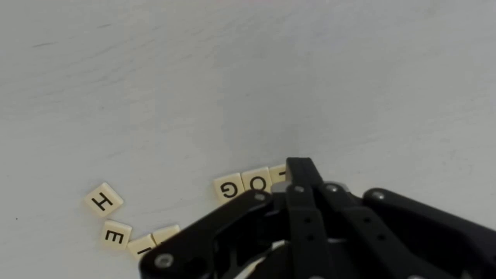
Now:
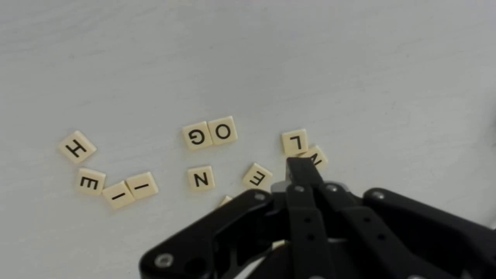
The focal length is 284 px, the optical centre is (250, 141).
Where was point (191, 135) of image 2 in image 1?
[223, 188]
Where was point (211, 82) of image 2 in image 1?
[246, 132]
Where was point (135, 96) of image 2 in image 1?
[165, 148]
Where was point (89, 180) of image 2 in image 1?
[114, 234]
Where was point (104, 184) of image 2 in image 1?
[130, 237]
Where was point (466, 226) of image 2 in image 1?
on the gripper
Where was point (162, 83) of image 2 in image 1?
[194, 134]
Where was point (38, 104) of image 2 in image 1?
[65, 156]
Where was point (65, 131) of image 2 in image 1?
[91, 184]
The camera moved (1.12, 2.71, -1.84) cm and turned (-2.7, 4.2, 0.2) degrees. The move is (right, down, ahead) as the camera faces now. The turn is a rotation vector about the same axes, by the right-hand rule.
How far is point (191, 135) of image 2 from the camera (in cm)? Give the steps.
Same point in image 1: (223, 188)
Lens distortion: small
Without the rotation = (223, 188) rotated by (2.7, -4.2, -0.2) degrees = (202, 175)
Parallax in y = 175 - 135 = 40 px
Pixels from centre = 175 - 141 = 34 px
Depth = (focal length * move down - pixels from centre * move ahead) / parallax = (284 * 2.71 - 34 * (-1.84)) / 40 = (769.64 - (-62.56)) / 40 = 832.2 / 40 = 20.8 cm
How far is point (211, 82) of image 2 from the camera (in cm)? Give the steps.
Same point in image 1: (246, 132)
Lens distortion: small
Without the rotation = (246, 132) rotated by (2.7, -4.2, -0.2) degrees = (225, 119)
Parallax in y = 119 - 82 = 37 px
Pixels from centre = 119 - 141 = -22 px
Depth = (focal length * move down - pixels from centre * move ahead) / parallax = (284 * 2.71 - (-22) * (-1.84)) / 37 = (769.64 - 40.48) / 37 = 729.16 / 37 = 19.7 cm
